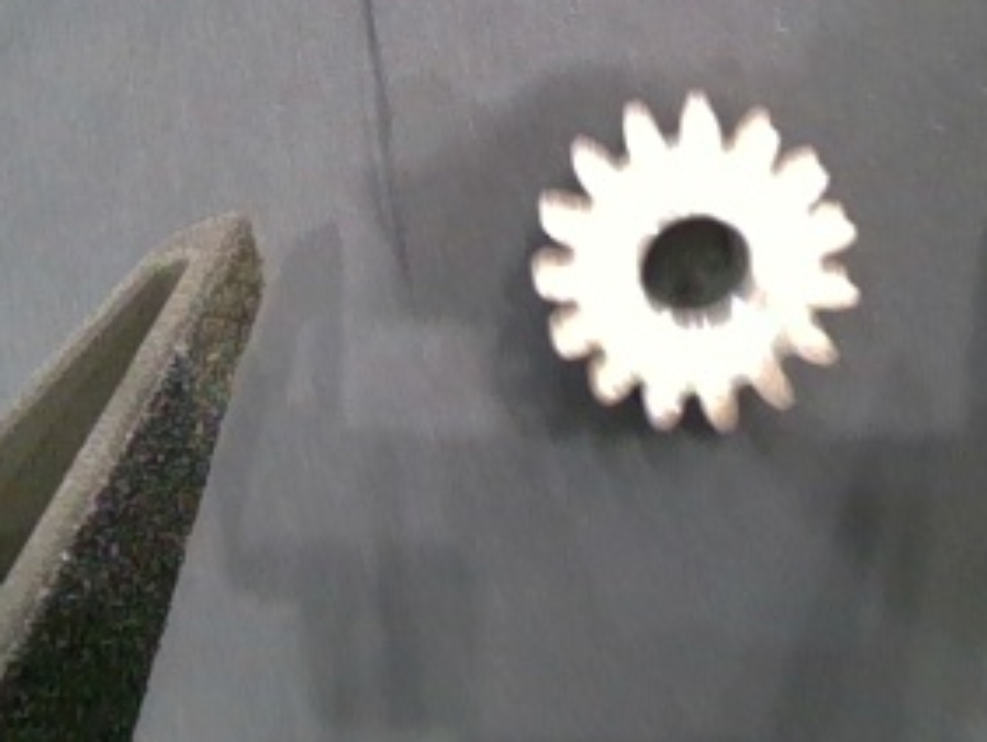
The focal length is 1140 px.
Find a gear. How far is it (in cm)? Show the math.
Pixel: (691, 274)
Edges: (694, 96), (694, 397)
Span in pixels = 397 − 96 = 301 px
Actual span ≈ 3.9 cm
Depth = focal length × actual span ÷ span in pixels = 1140 × 3.9 ÷ 301 = 14.8 cm
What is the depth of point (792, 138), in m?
0.170
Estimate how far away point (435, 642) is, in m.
0.180
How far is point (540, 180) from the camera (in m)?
0.171
